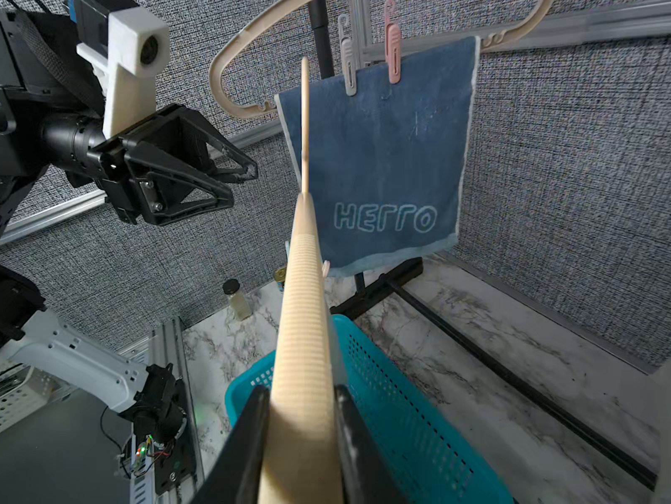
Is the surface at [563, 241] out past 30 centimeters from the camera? yep
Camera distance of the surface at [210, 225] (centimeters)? approximately 74.3 centimeters
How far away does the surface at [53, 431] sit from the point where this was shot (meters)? approximately 0.573 meters
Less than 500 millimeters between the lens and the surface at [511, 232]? nope
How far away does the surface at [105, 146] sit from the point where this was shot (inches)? approximately 7.6 inches
